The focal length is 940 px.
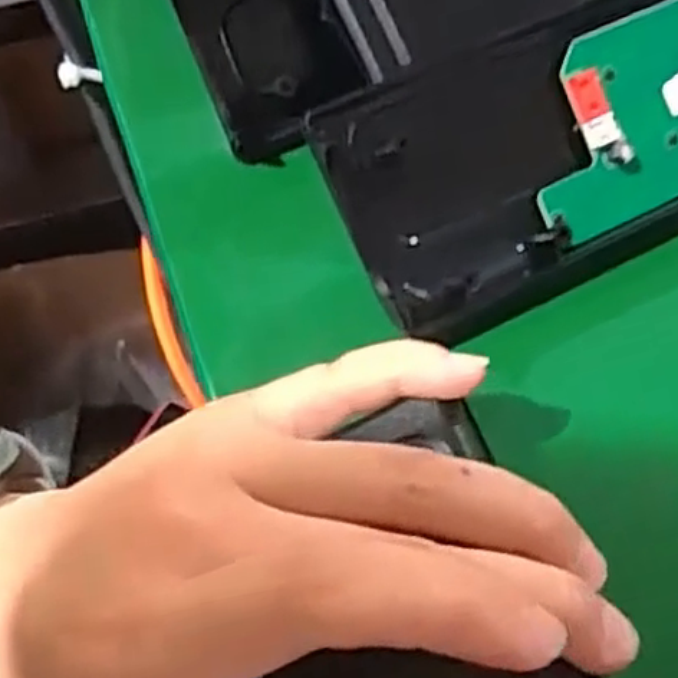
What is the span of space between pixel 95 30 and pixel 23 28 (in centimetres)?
71.3

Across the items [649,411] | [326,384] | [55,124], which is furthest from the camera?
[55,124]

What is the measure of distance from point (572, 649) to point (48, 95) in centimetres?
97.2

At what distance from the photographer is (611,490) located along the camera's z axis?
0.249 m

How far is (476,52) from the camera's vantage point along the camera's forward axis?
0.267 meters

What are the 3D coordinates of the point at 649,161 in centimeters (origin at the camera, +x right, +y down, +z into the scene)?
(9.4, -5.4, 27.4)

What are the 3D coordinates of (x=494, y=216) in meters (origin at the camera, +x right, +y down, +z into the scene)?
(0.046, -0.036, 0.273)

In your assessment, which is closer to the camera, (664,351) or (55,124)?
(664,351)

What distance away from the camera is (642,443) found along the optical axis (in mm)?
252

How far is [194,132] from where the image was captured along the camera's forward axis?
308mm

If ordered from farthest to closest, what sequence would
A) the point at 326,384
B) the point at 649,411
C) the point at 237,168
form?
the point at 237,168
the point at 649,411
the point at 326,384

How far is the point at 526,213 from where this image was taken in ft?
0.902

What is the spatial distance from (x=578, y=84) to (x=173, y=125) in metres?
0.130

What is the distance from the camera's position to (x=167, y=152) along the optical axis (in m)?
0.307

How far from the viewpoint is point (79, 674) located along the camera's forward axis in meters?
0.173

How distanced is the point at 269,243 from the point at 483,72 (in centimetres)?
8.0

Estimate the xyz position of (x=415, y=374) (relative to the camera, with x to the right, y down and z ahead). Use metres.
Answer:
(0.017, 0.008, 0.203)

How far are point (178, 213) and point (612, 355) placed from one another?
0.137m

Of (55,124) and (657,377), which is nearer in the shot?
(657,377)

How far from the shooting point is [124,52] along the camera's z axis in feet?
1.097

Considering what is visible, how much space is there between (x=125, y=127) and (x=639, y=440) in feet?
0.625

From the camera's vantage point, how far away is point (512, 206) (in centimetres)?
27.4
